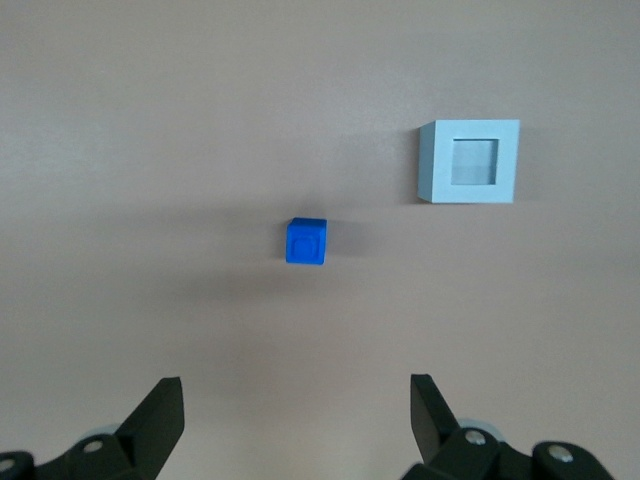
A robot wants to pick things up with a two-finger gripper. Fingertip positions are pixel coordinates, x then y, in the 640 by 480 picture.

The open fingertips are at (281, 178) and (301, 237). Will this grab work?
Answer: No

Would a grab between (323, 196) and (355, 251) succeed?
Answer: No

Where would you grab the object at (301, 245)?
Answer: [[280, 241], [333, 243]]

